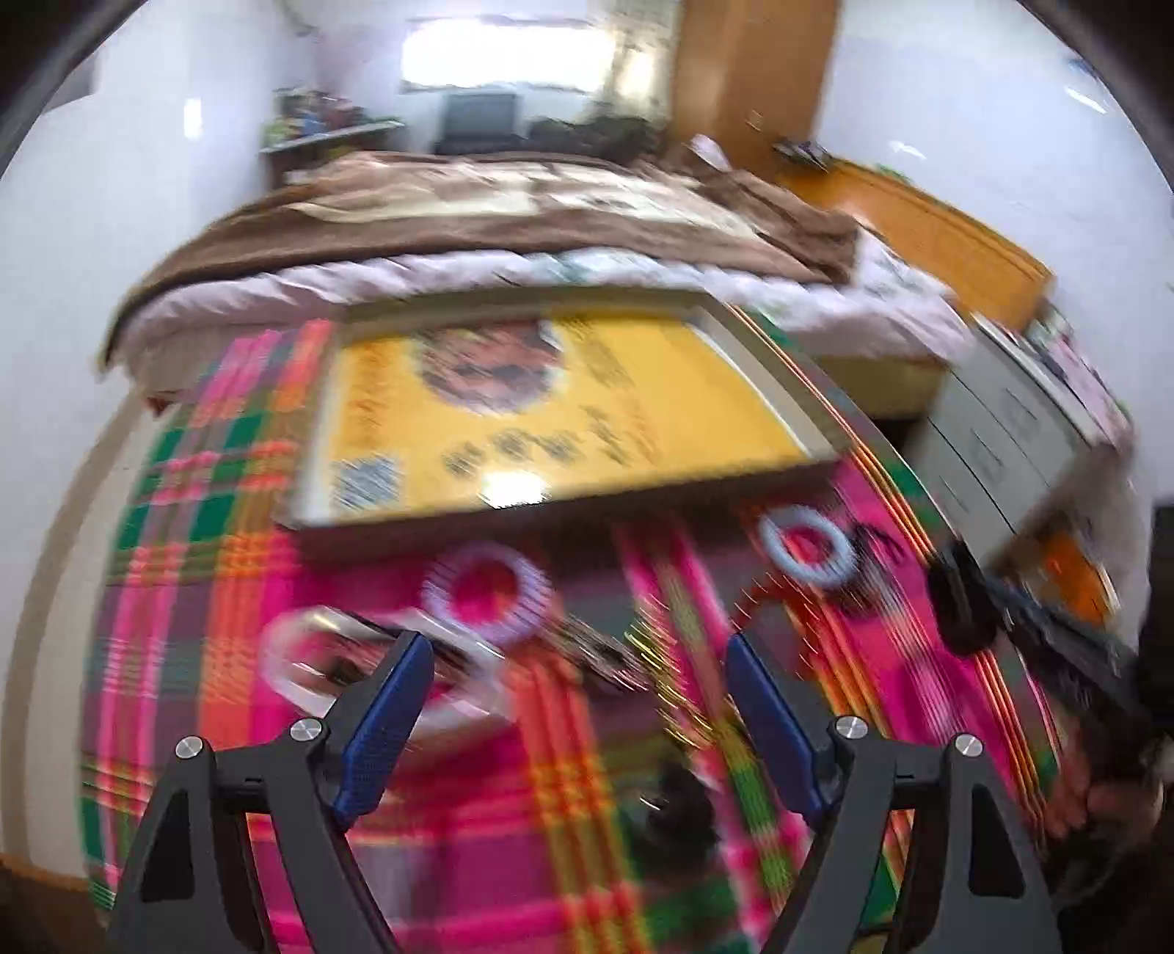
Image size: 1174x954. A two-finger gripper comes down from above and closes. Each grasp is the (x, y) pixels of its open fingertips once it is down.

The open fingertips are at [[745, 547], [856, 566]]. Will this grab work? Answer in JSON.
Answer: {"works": true}

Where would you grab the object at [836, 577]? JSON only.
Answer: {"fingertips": [[744, 538], [856, 570]]}

